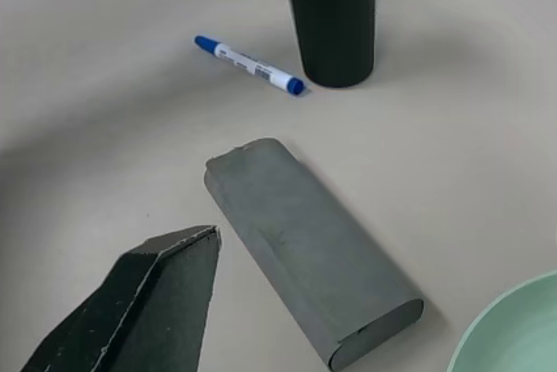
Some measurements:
**Question:** Which sits further from the lens, the blue-capped marker or the grey case?
**Answer:** It's the blue-capped marker.

**Question:** narrower than 0.02 m, the grey case? Write 1 for yes and 0 for no.
**Answer:** 0

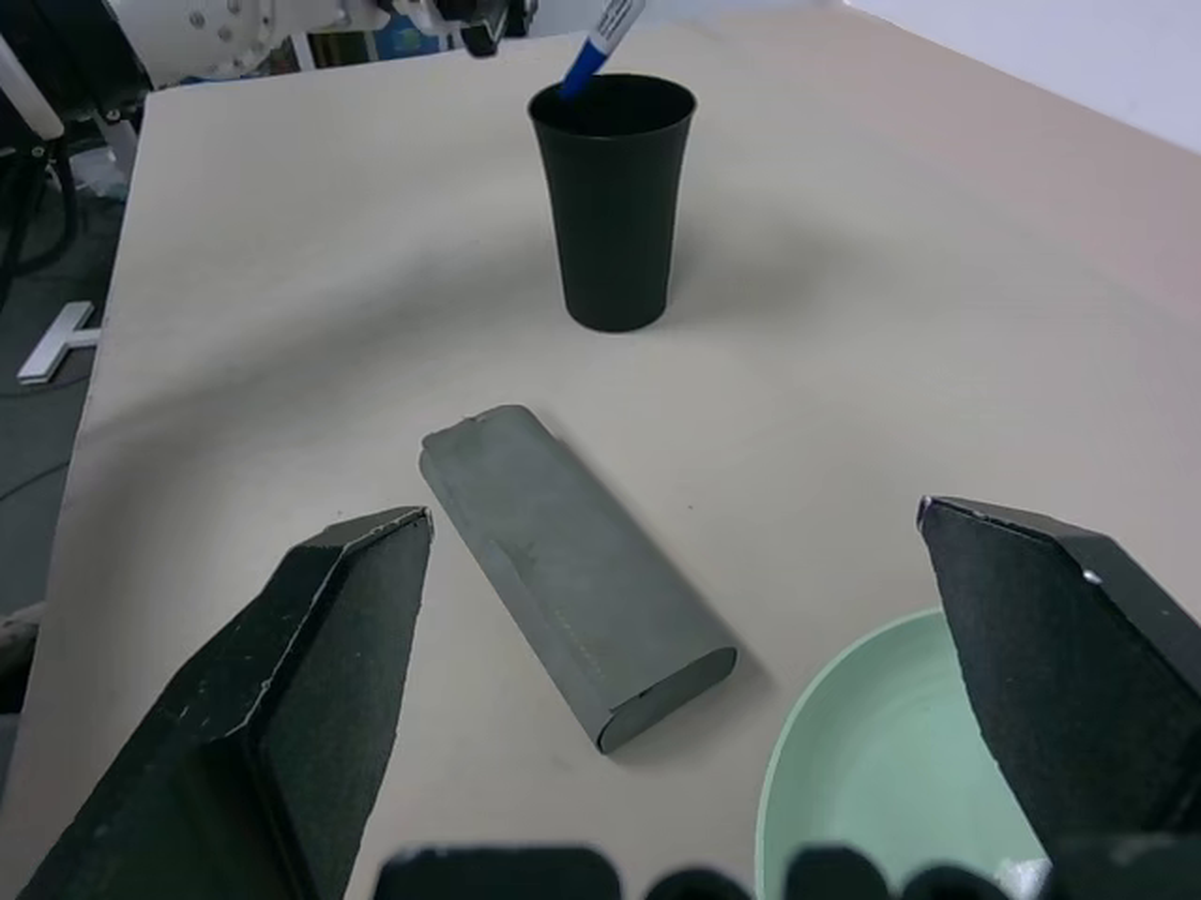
**Question:** Which sits further from the lens, the grey case or the blue-ended marker?
**Answer:** It's the blue-ended marker.

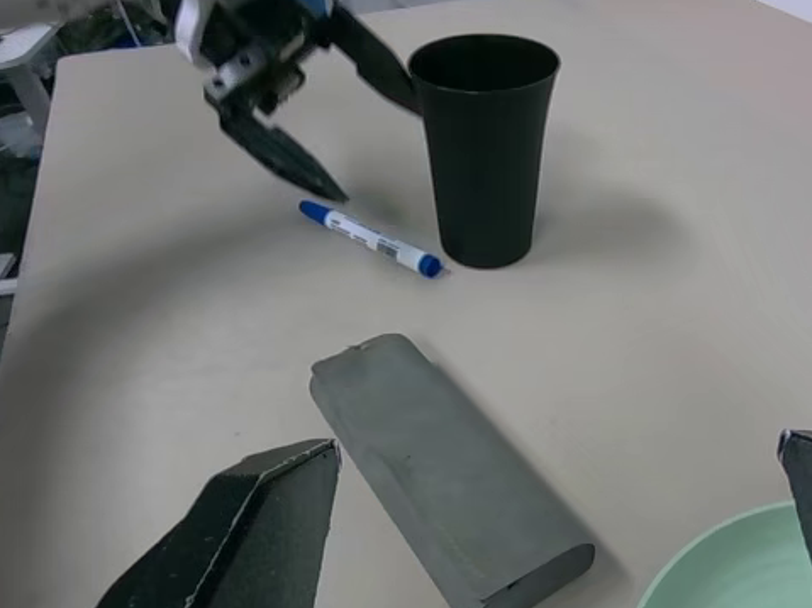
**Question:** Which sits further from the lens, the black cup or the grey case?
**Answer:** It's the black cup.

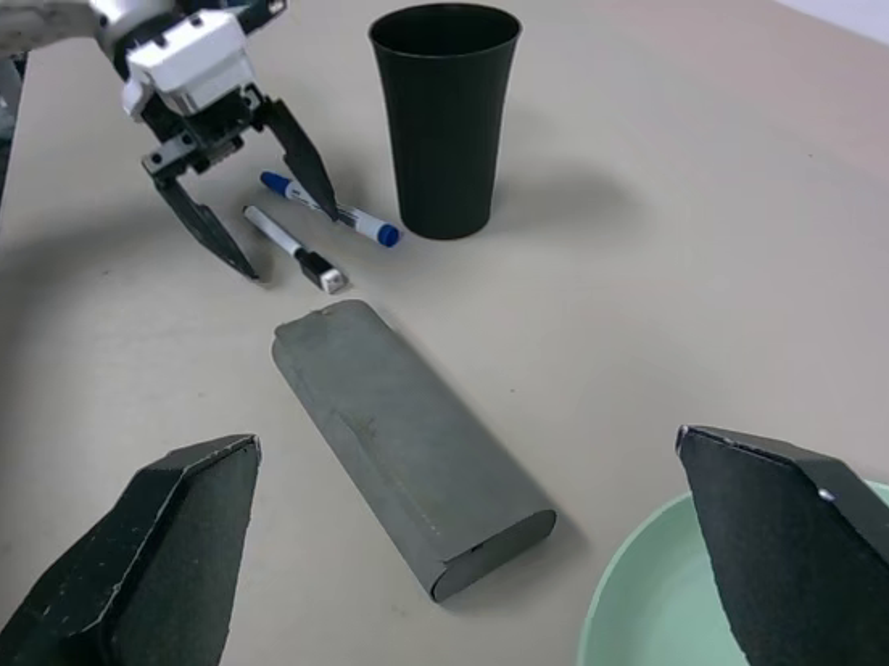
**Question:** Which sits further from the lens, the black cup or the grey case?
**Answer:** It's the black cup.

